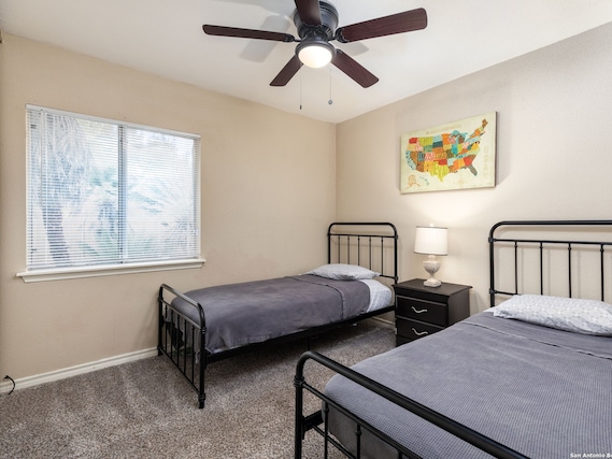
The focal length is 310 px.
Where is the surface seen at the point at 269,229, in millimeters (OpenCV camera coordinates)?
(-420, 0, 3638)

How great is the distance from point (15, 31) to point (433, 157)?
347cm

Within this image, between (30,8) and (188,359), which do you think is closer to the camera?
(30,8)

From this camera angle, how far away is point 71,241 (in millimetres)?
2520

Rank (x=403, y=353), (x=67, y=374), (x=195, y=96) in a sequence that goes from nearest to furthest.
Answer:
(x=403, y=353), (x=67, y=374), (x=195, y=96)

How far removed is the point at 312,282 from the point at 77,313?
6.57 ft

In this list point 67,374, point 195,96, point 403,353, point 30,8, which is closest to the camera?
point 403,353

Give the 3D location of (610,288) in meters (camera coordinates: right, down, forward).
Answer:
(2.08, 0.40, 2.03)

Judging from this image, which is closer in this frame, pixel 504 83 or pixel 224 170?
pixel 504 83

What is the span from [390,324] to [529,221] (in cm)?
181

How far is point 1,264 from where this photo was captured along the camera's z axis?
2268mm

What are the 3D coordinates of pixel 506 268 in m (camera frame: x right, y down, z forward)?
(1.69, 0.33, 2.55)

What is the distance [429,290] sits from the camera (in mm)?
2636

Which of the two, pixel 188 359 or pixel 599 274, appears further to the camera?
pixel 188 359

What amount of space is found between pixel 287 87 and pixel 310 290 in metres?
1.99

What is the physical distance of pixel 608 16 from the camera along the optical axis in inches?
77.0

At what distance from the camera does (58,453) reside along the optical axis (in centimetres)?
168

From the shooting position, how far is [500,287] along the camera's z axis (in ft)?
8.47

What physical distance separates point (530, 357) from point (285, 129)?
3.22m

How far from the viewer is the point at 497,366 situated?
54.1 inches

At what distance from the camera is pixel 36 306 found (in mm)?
2392

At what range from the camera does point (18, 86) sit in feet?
7.60

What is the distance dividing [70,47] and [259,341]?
267 cm
